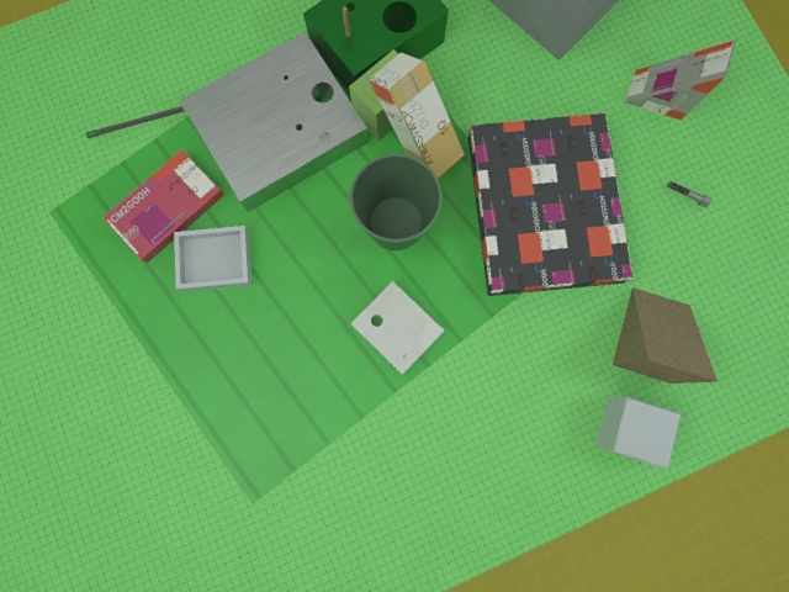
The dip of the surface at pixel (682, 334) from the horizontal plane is 46°.
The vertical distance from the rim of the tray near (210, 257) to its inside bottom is 1.5 cm.
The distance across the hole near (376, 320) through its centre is 1.3 cm.
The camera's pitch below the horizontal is 80°.
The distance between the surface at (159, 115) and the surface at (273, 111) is 13.5 cm.
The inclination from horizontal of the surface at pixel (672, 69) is 55°.
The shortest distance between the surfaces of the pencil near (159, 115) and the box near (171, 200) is 5.0 cm.
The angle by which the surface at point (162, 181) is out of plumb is 90°.
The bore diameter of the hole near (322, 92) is 2.4 cm.
